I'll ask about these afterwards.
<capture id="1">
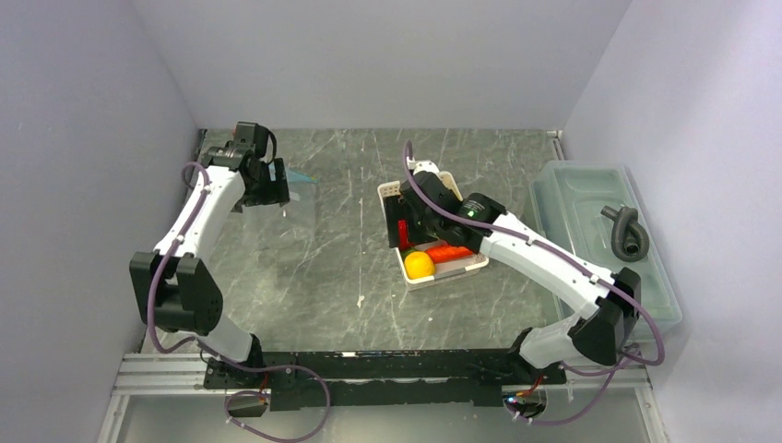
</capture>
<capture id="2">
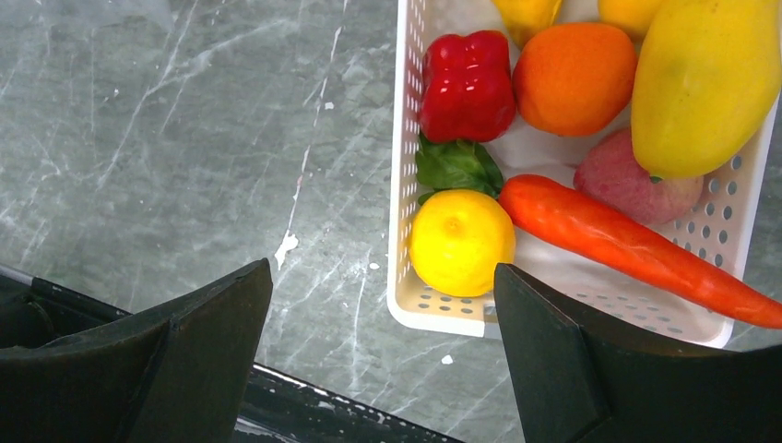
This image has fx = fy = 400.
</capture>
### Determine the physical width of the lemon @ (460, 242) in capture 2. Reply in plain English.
The real width of the lemon @ (460, 242) in capture 2 is roughly 2.8 in.

